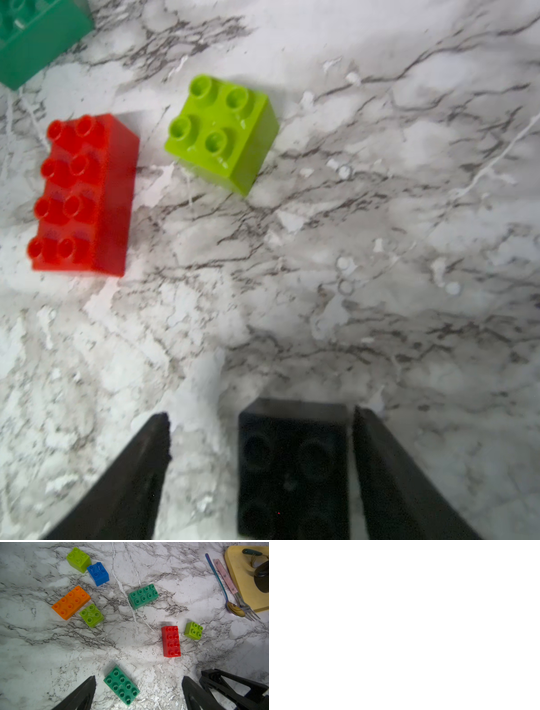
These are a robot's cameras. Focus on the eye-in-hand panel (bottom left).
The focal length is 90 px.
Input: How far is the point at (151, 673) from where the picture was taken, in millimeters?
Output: 201 millimeters.
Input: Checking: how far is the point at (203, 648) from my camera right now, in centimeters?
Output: 23.8 centimeters.
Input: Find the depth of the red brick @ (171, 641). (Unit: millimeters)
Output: 200 millimeters.
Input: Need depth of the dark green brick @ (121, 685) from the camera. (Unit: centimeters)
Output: 16.7 centimeters.
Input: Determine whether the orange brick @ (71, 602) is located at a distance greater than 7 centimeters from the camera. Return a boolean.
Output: True
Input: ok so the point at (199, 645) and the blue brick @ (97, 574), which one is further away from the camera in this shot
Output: The point at (199, 645).
